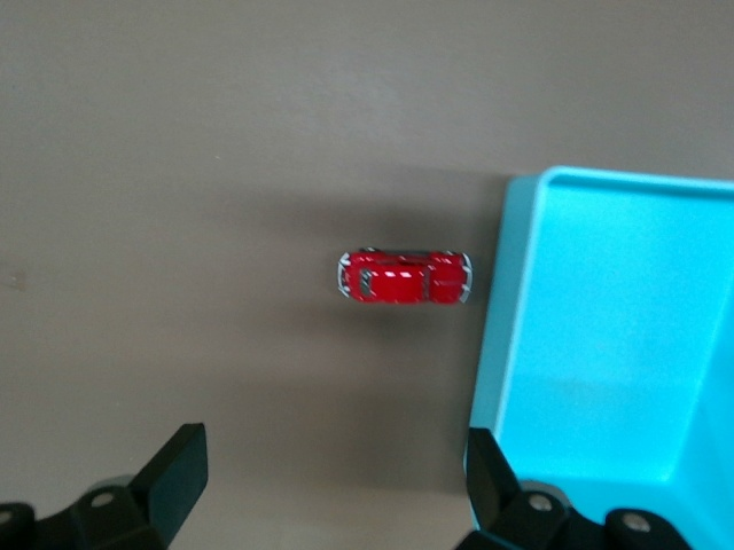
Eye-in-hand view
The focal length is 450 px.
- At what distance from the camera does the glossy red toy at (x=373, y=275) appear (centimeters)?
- 37.0 centimeters or so.
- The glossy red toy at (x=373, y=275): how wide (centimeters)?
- roughly 4.4 centimeters
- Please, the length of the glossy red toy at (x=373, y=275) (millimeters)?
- I'd say 117 millimeters.
